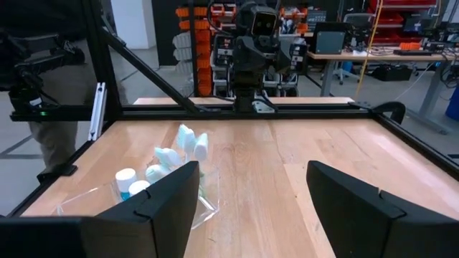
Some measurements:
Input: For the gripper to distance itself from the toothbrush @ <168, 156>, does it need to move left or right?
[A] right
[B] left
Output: A
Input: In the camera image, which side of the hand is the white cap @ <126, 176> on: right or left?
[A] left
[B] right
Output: A
